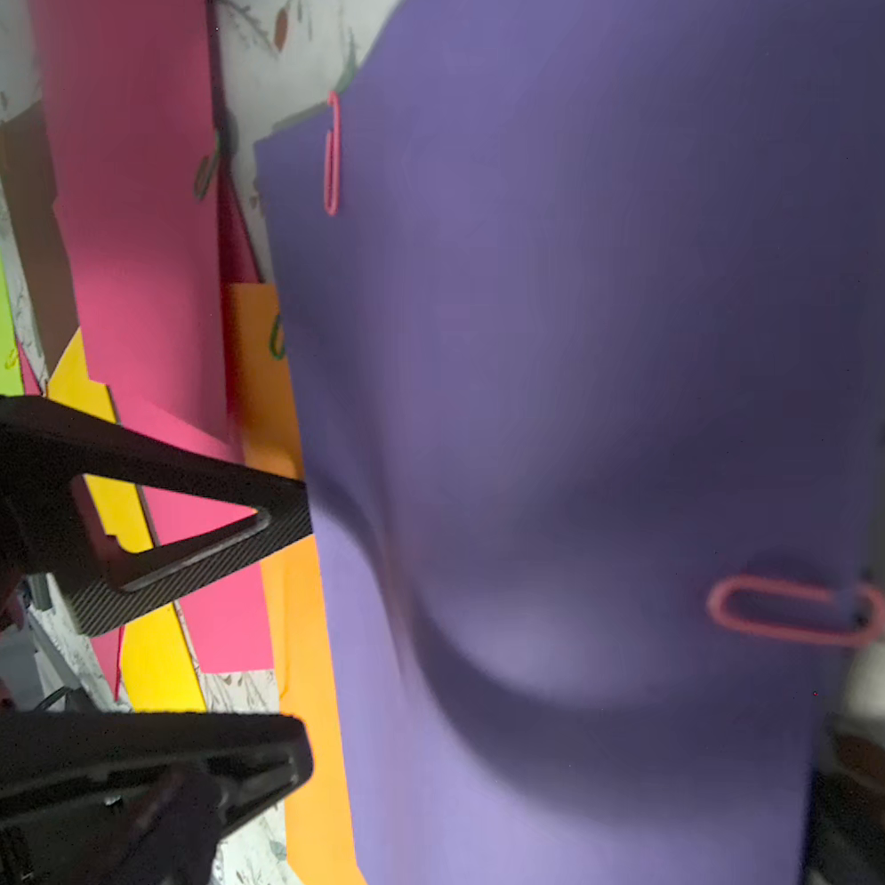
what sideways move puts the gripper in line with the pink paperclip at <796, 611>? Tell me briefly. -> Close to 0.041 m to the right.
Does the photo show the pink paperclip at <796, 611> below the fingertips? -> No.
